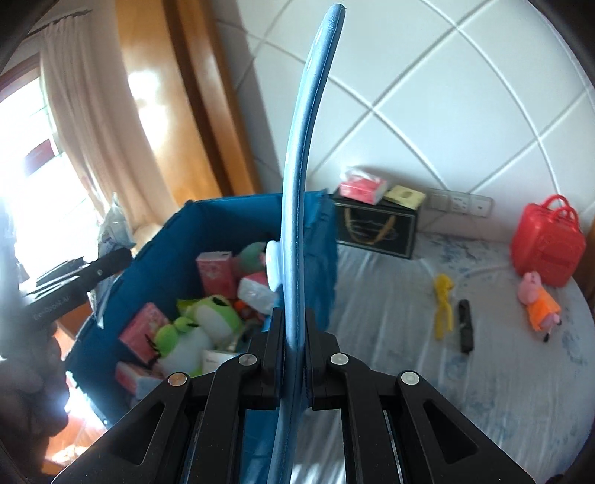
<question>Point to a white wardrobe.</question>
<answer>This photo doesn't show any white wardrobe.</answer>
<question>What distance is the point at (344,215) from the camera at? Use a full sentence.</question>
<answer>The distance from the camera to the point at (344,215) comes out to 27.6 inches.</answer>
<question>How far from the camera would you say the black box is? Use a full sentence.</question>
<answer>The camera is separated from the black box by 26.5 inches.</answer>
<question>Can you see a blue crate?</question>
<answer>Yes</answer>
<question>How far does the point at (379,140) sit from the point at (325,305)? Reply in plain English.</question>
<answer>Straight-line distance, the point at (325,305) to the point at (379,140): 21.3 inches.</answer>
